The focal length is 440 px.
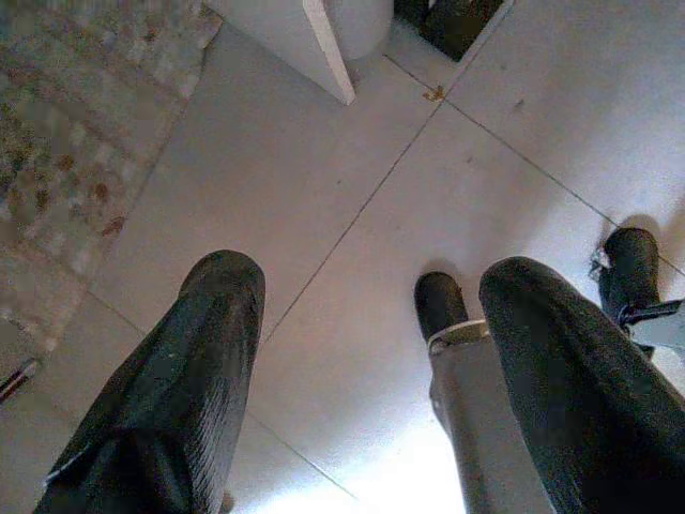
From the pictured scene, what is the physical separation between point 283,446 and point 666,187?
0.67m

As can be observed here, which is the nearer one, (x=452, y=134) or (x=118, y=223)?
(x=452, y=134)

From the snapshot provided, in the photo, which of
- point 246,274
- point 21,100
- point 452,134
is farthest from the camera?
point 21,100

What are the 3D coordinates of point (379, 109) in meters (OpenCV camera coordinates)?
(0.047, -0.209, 0.625)

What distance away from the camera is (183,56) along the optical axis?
0.66 m

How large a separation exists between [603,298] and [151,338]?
2.128 ft

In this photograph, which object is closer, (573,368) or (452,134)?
(573,368)

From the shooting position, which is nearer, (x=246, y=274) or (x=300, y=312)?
(x=246, y=274)

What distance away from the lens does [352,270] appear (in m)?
0.65

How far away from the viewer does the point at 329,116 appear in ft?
2.08

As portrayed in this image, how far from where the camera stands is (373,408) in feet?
2.17

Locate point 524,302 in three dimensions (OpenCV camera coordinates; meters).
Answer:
(0.035, 0.009, 0.085)

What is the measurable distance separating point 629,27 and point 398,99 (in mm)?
315

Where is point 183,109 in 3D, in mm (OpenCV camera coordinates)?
(-250, -224, 667)

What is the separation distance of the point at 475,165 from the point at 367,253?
19.7 cm

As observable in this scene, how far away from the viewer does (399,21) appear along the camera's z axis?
60.8 cm

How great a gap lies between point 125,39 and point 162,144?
0.17m

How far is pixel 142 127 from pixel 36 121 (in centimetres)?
18.2

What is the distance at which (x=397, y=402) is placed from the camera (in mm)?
655

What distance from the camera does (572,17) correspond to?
58.2cm

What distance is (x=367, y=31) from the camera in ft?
1.58

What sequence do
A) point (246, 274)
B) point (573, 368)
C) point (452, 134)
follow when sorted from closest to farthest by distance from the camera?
point (573, 368)
point (246, 274)
point (452, 134)

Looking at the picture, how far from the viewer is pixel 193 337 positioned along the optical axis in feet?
0.22
